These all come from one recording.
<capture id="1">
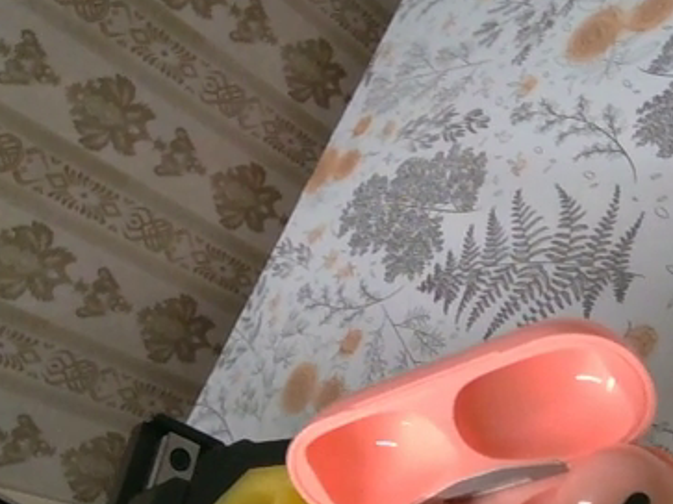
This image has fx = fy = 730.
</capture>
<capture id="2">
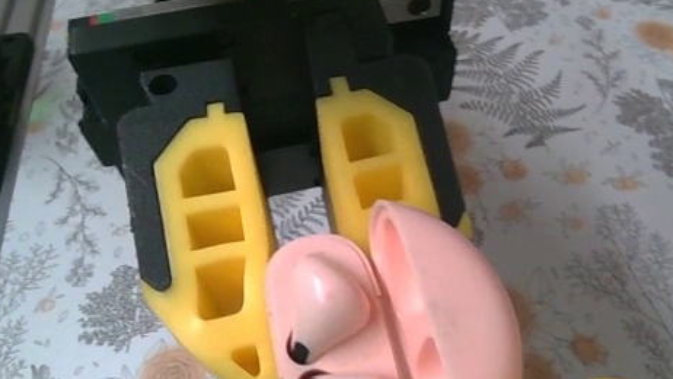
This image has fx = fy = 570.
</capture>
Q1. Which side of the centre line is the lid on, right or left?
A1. Right.

